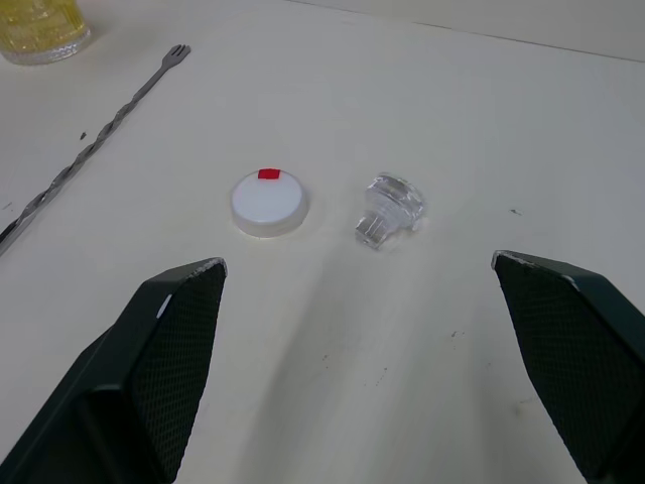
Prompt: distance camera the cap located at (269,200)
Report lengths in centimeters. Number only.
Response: 20.8

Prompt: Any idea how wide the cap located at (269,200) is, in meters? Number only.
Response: 0.041

